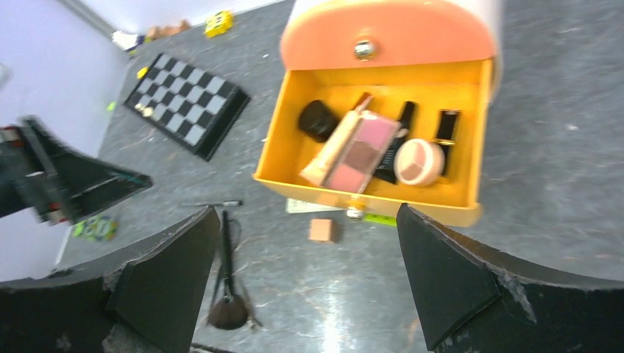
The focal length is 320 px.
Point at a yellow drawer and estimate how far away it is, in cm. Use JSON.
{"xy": [449, 84], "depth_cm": 36.4}
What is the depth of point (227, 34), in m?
0.747
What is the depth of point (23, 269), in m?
0.719
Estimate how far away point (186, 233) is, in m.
0.111
